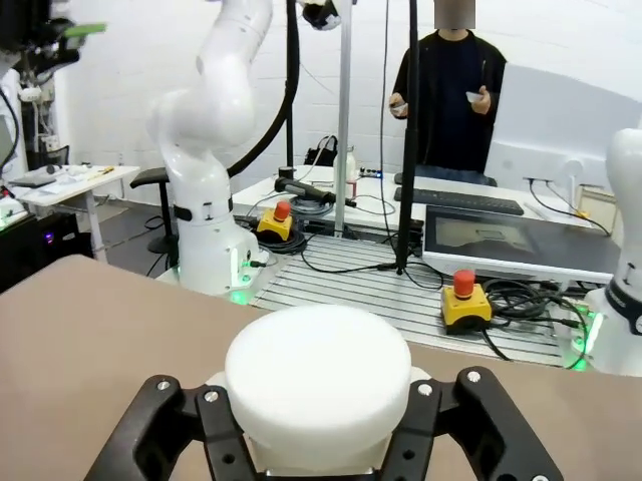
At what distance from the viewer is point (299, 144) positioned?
2657mm

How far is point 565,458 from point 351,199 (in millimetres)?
927

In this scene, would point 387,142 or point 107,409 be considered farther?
point 387,142

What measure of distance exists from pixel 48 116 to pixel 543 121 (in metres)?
4.786

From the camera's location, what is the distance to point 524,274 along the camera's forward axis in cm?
70.4

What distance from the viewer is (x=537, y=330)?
1.963ft

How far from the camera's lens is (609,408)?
259 millimetres

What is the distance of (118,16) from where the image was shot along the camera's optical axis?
2634 millimetres

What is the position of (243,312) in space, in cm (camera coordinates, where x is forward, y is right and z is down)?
(43.9, -9.4, 8.1)

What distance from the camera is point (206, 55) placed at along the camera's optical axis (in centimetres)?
56.4

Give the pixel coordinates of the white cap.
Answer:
[318,381]

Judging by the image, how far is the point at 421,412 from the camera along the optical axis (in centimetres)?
8.9

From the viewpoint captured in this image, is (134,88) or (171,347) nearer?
(171,347)

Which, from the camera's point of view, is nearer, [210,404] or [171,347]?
[210,404]

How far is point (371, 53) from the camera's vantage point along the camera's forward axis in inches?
87.29

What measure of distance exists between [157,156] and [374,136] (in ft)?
6.726

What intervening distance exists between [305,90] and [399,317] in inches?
87.48

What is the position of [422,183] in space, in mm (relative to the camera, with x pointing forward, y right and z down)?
(1317, 389, -238)
